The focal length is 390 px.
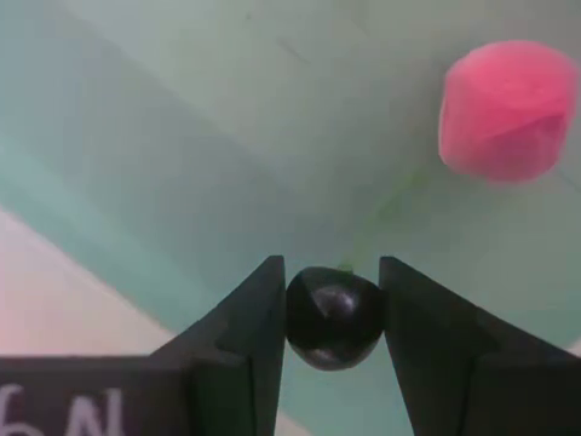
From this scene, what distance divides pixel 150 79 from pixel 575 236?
136 millimetres

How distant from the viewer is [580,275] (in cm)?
11.7

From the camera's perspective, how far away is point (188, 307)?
0.14 m

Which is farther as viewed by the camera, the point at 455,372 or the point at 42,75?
the point at 42,75

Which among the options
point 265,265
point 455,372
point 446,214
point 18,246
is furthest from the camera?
point 18,246

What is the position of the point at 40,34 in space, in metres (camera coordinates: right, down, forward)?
(-0.077, -0.056, 0.120)

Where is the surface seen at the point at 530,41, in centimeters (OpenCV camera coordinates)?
(6.3, -4.7, 10.2)

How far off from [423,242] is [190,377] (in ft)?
0.32

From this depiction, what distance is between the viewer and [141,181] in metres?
0.13

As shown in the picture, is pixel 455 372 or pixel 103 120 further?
pixel 103 120

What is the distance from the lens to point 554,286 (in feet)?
0.39

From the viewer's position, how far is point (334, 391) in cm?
14.2

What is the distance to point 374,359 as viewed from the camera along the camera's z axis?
13.6 centimetres

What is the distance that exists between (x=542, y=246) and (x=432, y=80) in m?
0.06

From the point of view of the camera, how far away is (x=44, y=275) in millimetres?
146

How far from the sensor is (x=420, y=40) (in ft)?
0.35

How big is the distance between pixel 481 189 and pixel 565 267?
0.119 feet
